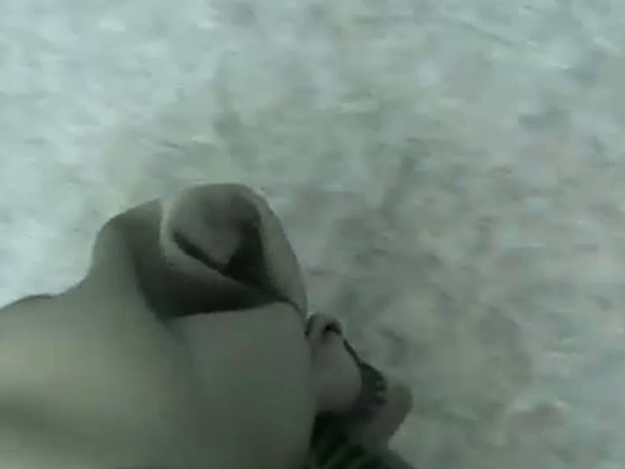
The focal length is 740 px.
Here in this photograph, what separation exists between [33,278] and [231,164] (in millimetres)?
82

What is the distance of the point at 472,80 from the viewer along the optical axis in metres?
0.227

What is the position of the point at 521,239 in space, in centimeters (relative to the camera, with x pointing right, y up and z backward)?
(6.1, -0.2, -21.6)

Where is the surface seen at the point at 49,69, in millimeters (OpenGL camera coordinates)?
(-94, 59, -270)

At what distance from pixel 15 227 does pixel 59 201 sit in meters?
0.019

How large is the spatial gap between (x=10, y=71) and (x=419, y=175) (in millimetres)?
156

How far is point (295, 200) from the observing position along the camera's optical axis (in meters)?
0.237

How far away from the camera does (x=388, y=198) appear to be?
8.99 inches

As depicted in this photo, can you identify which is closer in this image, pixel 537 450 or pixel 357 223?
pixel 537 450

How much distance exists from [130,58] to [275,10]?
54 millimetres

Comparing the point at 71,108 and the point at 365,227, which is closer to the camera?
the point at 365,227

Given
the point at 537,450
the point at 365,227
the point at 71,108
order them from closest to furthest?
the point at 537,450
the point at 365,227
the point at 71,108

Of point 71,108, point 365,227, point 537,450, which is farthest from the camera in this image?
point 71,108

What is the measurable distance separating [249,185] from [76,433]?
0.141 meters

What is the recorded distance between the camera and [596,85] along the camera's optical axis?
0.217 m

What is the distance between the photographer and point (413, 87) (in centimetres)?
23.2

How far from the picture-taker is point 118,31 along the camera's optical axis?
0.265 meters

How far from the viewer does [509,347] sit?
0.212 m

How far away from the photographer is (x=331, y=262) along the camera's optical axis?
23.0 centimetres

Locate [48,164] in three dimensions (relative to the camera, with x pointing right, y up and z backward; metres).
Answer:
(-0.093, 0.025, -0.263)

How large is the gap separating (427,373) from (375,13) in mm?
114

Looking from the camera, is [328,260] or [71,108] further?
[71,108]

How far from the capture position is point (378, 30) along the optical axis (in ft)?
0.782
